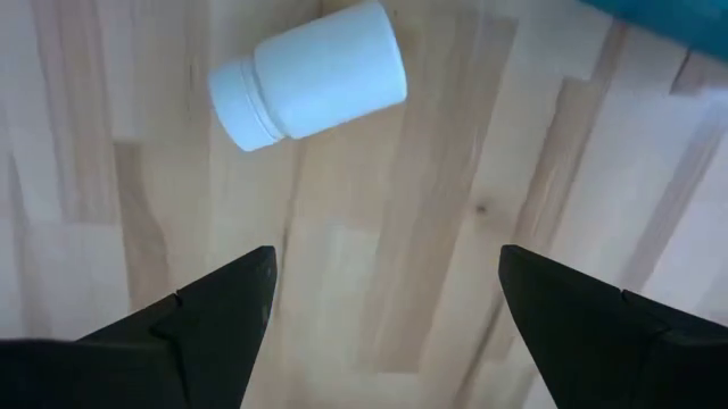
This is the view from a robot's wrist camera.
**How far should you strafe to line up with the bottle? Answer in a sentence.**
The side offset from the fingertips to the bottle works out to 2.5 centimetres to the left.

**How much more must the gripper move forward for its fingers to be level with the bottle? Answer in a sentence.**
The approach-axis offset between the TCP and the bottle is 4.3 centimetres.

